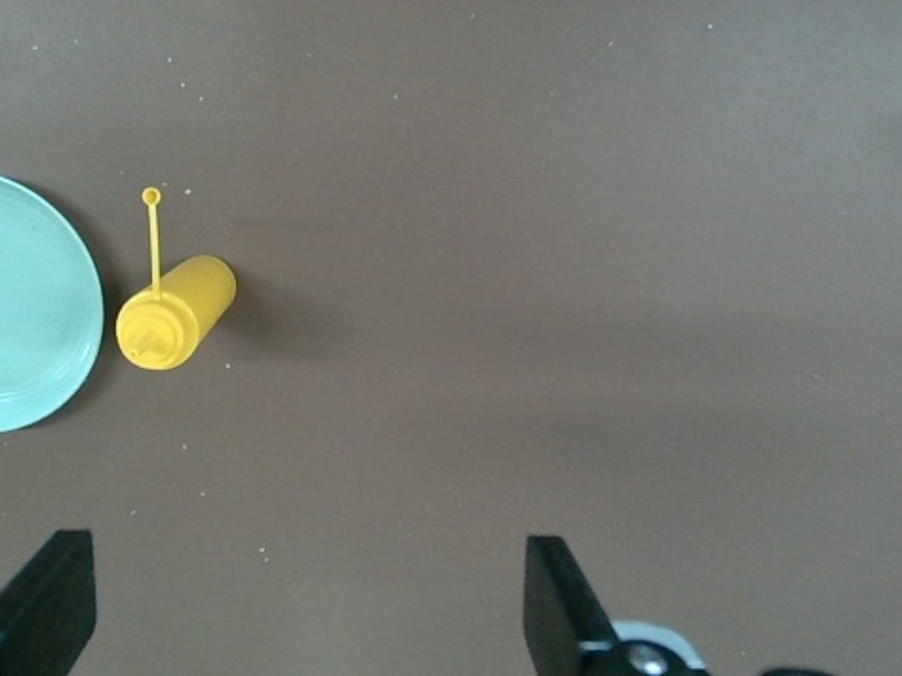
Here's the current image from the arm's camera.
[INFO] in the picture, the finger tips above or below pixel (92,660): above
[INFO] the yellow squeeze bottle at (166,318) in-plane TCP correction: 9.8cm to the left / 1.0cm up
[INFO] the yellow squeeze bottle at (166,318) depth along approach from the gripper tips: 25.4cm
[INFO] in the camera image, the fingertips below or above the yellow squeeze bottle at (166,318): below
